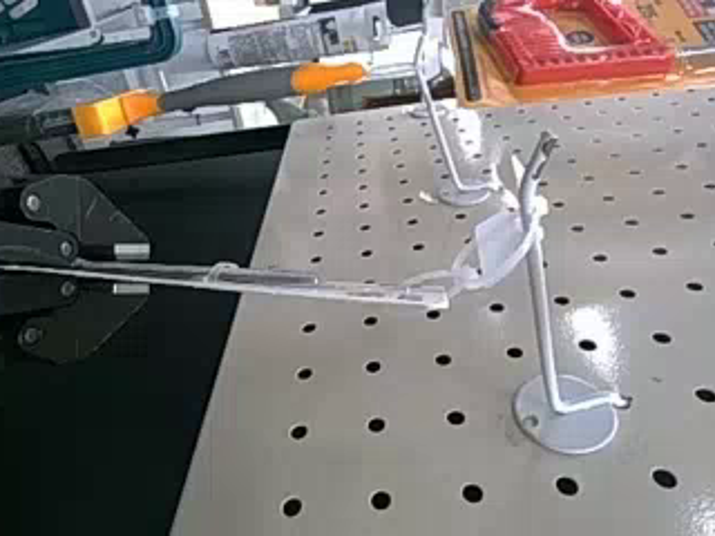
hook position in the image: 539,291
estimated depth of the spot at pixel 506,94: 254 millimeters.
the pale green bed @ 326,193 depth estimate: Not visible.
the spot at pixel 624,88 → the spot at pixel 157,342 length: 268 millimeters.
